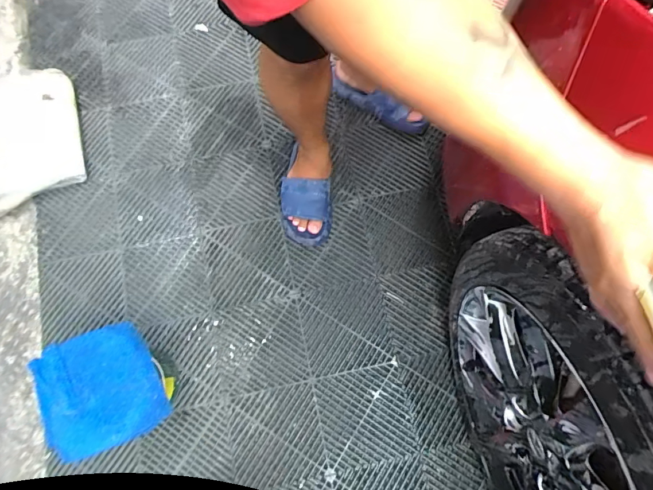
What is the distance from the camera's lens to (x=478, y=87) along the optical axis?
0.873ft

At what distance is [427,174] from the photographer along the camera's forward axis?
108.8 cm

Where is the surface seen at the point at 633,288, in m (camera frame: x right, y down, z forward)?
(0.186, 0.027, 0.258)

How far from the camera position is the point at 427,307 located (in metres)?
1.014

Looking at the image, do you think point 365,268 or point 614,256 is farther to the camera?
point 365,268

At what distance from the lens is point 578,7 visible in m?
0.440

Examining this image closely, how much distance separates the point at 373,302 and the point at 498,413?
1.221 feet

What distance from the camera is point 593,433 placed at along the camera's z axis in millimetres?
460

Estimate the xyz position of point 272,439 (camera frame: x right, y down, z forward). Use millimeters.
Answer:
(-122, 438, 963)

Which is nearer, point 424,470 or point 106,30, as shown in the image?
point 424,470

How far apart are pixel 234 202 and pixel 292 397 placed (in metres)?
0.498

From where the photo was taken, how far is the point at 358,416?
3.165 ft

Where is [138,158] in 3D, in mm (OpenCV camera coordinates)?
(-502, -232, 1138)

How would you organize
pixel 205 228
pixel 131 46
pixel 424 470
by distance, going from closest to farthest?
pixel 424 470, pixel 205 228, pixel 131 46

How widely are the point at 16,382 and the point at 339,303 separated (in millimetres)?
820

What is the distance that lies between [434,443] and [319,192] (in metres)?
0.623

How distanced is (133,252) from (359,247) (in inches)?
22.63

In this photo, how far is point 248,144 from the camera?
1.122 m

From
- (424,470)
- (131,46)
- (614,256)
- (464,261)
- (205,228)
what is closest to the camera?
(614,256)

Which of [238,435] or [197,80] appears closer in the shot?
[238,435]

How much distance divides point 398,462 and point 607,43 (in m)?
0.869

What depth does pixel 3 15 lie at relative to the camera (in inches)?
52.91

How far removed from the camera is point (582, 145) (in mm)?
269
